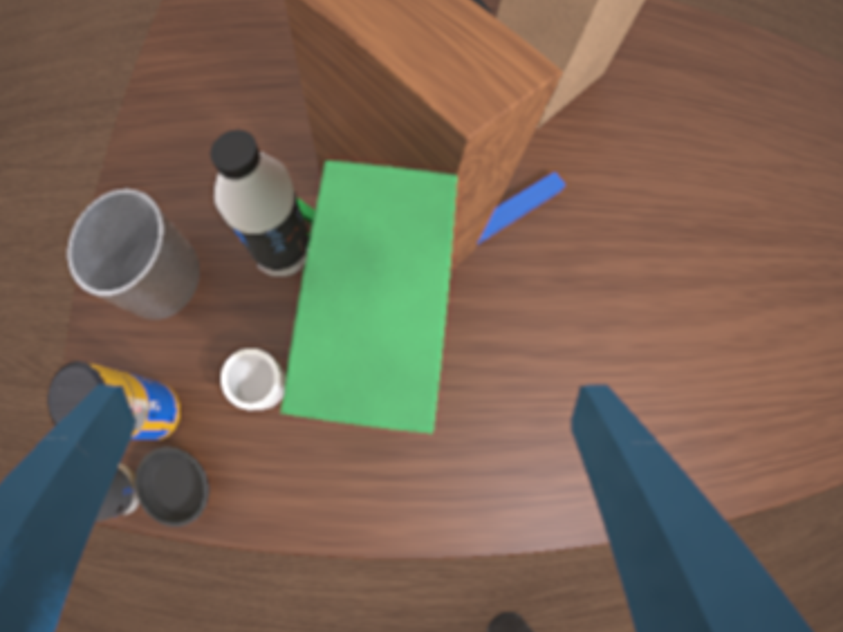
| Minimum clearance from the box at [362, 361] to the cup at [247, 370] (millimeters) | 46 |
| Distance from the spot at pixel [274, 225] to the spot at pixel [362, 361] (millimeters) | 191 |
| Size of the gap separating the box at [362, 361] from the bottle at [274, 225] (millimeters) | 58 |
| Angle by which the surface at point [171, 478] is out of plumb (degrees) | 90 |
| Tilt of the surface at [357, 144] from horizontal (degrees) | 90 |
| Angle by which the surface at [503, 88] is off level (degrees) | 0 |
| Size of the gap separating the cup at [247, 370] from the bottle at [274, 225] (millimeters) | 74 |
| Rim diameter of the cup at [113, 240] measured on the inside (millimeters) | 85 |
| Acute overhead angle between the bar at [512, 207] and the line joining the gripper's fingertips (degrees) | 32 |
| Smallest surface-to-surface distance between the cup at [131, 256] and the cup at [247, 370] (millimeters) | 79 |
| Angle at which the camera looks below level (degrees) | 76 |
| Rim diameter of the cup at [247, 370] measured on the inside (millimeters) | 41 |
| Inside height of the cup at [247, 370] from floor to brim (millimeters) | 35 |
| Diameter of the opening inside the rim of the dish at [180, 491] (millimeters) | 64 |
